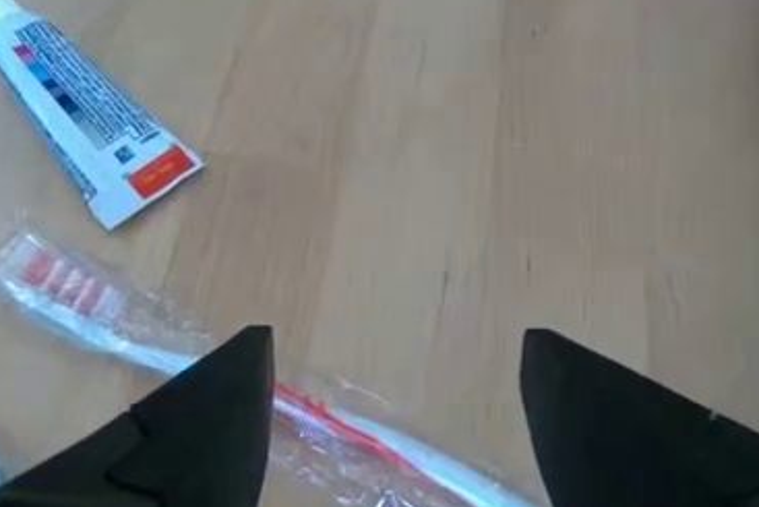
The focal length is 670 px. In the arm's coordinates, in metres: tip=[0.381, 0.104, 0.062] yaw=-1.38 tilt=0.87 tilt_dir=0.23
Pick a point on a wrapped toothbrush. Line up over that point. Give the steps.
Wrapped toothbrush: pixel (302, 416)
Where the gripper would land: (398, 447)
Gap right in the image ≈ -0.024 m
Gap up in the image ≈ 0.008 m
Image right, in the arm's axes = (cos(yaw), sin(yaw)) = (cos(-1.38), sin(-1.38)) = (0.190, -0.982)
Image up, in the arm's axes = (-sin(yaw), cos(yaw)) = (0.982, 0.190)
Move = gap right × image right + gap up × image up = -0.024 × (0.190, -0.982) + 0.008 × (0.982, 0.190) = (0.003, 0.025) m
Goal = tip + move = (0.381, 0.104) + (0.003, 0.025) = (0.384, 0.129) m
Length of the move = √(0.003² + 0.025²) = 0.025 m
Lined up before the move (within 0.02 m)? 0.025 ≥ 0.02, so no
